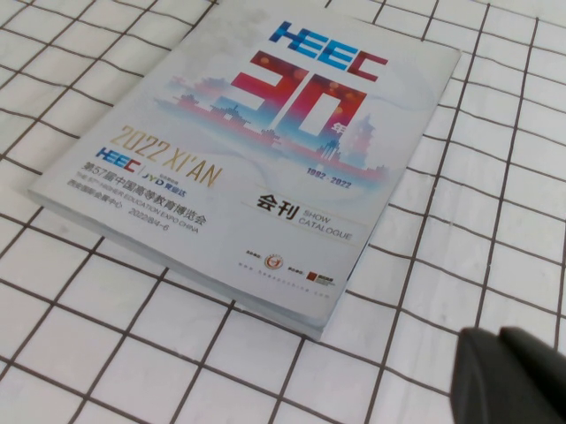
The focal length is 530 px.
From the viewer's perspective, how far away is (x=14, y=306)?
1.078 feet

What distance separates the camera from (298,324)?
1.081 feet

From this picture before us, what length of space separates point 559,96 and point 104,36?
0.40 metres

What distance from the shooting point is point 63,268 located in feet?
1.13

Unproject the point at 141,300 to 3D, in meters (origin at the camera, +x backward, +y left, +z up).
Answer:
(-0.337, 0.087, -0.048)

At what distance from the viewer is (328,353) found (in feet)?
1.07

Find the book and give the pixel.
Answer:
(256, 150)

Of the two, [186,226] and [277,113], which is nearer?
[186,226]

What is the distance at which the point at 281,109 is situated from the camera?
42.6 cm

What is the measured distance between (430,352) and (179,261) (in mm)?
167

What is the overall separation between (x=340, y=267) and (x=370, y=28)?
10.08 inches

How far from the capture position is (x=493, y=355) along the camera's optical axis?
10.0cm

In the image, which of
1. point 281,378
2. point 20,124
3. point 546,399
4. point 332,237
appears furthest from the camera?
point 20,124

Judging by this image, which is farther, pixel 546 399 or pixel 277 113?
pixel 277 113

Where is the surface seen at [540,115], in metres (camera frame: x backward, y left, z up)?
(-0.459, -0.220, 0.092)

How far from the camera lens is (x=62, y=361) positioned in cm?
31.2

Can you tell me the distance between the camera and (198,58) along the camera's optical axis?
0.45 m

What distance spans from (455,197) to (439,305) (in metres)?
0.09
